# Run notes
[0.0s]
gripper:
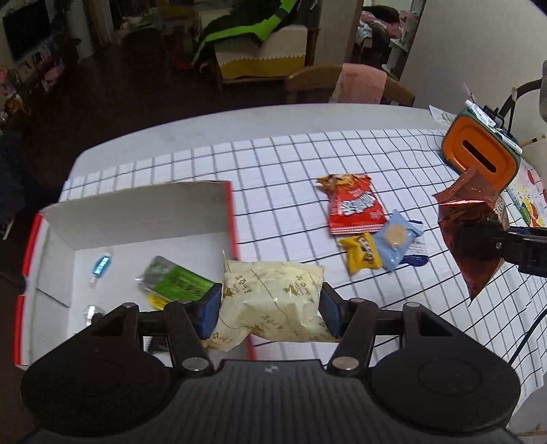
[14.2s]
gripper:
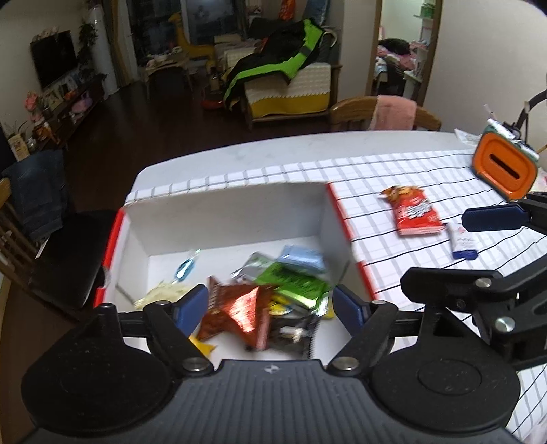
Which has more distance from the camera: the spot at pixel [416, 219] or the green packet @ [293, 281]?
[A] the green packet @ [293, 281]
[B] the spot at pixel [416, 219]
B
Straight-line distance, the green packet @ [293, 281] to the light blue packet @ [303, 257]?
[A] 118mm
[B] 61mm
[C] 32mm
C
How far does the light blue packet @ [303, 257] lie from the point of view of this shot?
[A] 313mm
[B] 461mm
A
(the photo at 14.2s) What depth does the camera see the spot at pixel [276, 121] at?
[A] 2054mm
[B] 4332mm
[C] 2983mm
A
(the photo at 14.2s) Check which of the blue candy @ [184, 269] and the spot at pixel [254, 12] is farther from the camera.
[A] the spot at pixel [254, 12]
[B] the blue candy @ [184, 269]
A
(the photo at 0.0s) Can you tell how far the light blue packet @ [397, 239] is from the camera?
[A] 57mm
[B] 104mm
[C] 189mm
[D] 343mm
D
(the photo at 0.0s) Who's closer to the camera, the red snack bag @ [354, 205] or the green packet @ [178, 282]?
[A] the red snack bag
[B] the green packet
B
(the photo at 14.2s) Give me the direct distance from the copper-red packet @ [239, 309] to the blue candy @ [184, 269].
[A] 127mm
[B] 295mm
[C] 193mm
A
